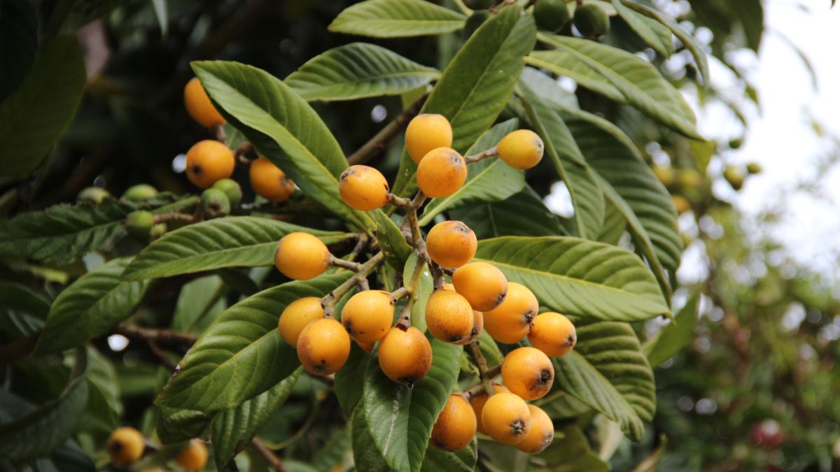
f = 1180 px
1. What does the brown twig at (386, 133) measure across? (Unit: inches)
roughly 0.4 in
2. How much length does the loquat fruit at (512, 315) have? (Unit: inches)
roughly 1.4 in
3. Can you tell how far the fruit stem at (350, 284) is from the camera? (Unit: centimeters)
roughly 72.2 cm
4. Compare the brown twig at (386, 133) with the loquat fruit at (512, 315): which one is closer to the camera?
the loquat fruit
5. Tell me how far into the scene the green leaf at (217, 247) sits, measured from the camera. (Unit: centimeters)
roughly 78.4 cm
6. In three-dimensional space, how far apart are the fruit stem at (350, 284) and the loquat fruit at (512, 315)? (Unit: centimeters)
roughly 10.0 cm
